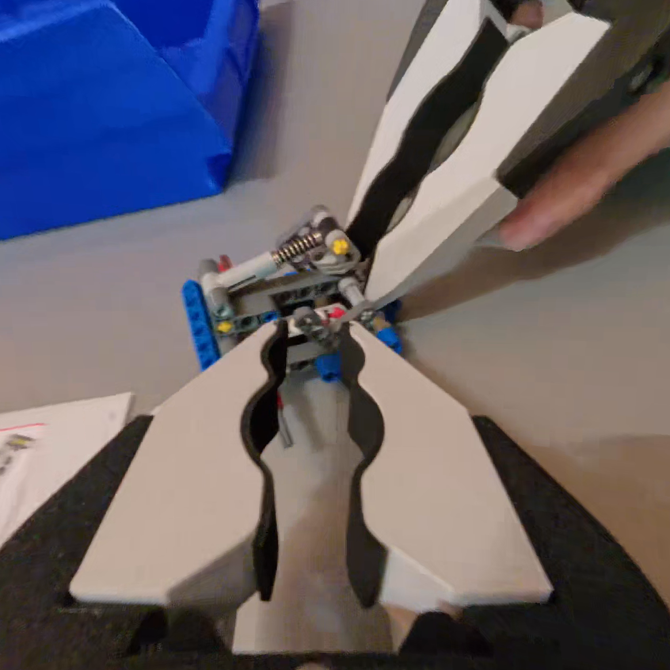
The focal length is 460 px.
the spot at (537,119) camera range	5.1 inches
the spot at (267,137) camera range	11.5 inches
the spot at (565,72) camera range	5.0 inches
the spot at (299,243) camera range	6.3 inches
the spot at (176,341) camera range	8.6 inches
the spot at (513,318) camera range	7.3 inches
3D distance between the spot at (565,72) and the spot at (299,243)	3.4 inches
